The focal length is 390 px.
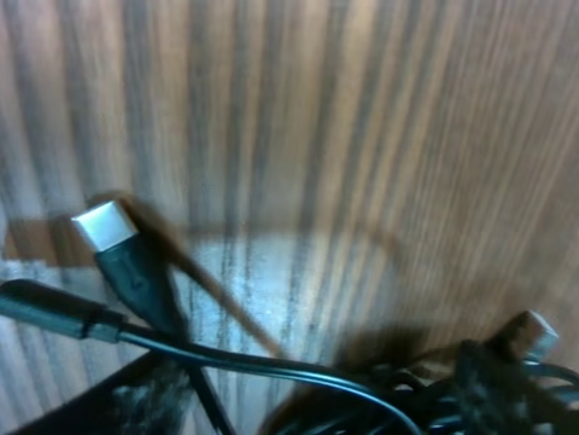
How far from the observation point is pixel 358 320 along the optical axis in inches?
4.17

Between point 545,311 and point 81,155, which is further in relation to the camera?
point 545,311

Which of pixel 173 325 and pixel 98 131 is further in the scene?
pixel 173 325

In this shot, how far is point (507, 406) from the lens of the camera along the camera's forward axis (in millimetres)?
65

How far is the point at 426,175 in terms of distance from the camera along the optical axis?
0.08m

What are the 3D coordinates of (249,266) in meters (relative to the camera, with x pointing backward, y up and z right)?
(-0.091, -0.011, -0.009)

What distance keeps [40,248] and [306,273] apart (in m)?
0.06

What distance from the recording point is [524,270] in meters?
0.10

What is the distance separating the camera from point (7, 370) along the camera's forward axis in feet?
0.32

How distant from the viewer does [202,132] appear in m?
0.07

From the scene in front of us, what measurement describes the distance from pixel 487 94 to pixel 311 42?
0.04 meters

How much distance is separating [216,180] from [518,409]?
2.66 inches

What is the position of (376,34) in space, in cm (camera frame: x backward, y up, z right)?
(-6.8, 3.2, 1.6)

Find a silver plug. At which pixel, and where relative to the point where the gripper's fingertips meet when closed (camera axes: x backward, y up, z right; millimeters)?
(105, 226), offset (17, 32, -43)

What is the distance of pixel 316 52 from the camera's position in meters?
0.07

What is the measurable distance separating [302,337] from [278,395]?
2.3 cm

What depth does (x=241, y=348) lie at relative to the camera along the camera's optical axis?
0.344ft

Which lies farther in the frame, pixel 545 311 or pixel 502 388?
pixel 545 311
